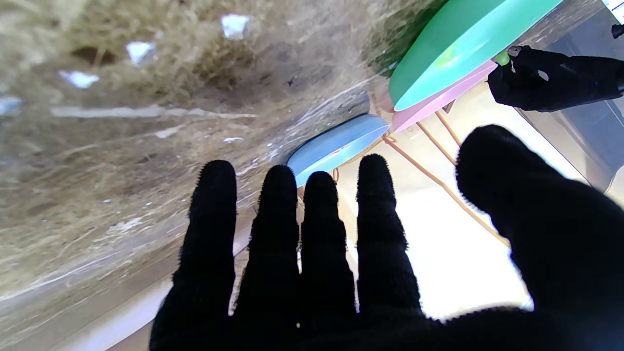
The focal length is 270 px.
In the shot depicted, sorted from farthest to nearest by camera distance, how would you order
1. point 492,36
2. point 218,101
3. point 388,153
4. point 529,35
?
point 388,153
point 529,35
point 492,36
point 218,101

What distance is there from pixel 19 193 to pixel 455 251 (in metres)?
0.70

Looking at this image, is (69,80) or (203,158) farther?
(203,158)

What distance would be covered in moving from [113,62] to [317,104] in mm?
128

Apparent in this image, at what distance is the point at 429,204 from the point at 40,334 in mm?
789

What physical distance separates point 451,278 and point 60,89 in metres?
0.70

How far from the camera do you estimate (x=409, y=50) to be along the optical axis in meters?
0.18

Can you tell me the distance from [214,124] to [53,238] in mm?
125

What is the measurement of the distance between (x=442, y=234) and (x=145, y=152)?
0.65m

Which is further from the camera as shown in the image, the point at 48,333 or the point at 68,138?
the point at 48,333

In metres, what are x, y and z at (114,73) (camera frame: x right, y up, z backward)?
(-0.059, 0.029, -0.078)

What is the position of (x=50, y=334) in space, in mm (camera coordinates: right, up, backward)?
(-438, -270, -435)

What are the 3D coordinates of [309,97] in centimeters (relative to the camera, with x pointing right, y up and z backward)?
(-0.2, 4.8, -16.9)

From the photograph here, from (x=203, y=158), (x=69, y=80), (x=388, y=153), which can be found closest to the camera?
(x=69, y=80)

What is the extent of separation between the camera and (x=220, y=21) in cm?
8.2

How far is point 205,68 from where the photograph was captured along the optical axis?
9.7 cm

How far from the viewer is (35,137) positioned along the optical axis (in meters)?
0.08

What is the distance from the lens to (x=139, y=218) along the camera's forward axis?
0.676ft

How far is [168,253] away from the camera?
442mm

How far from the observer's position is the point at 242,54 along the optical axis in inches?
3.96

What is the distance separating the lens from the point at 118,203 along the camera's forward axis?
0.16 m

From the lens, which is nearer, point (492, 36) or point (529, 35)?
point (492, 36)

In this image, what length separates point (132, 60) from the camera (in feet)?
0.25
